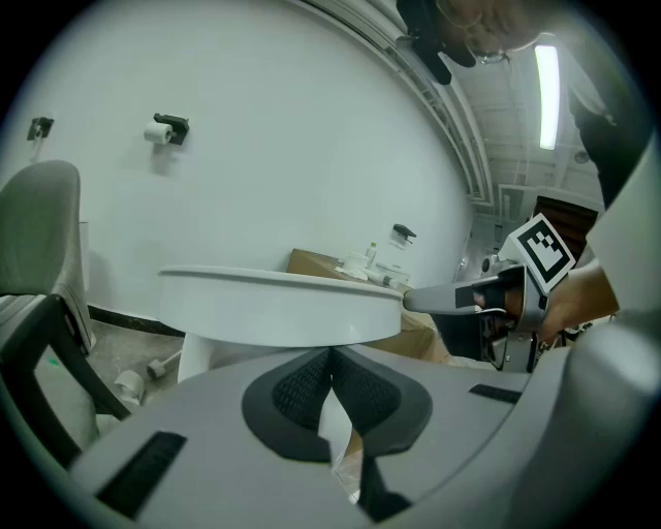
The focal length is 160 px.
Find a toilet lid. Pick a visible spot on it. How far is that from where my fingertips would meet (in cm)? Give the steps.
Where the fingertips would meet: at (338, 337), depth ≈ 11.0 cm
Toilet lid: at (240, 306), depth ≈ 7.3 cm
Forward = object depth - fingertip depth = 7.3 - 11.0 = -3.7 cm
Right of the fingertips ≈ -5.3 cm
Down from the fingertips ≈ -3.2 cm
Distance = sqrt(forward^2 + right^2 + down^2) = sqrt((-3.7)^2 + (-5.3)^2 + (-3.2)^2) = 7.2 cm
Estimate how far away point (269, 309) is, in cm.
7.5
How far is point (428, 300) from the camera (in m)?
0.152
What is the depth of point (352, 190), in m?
0.999
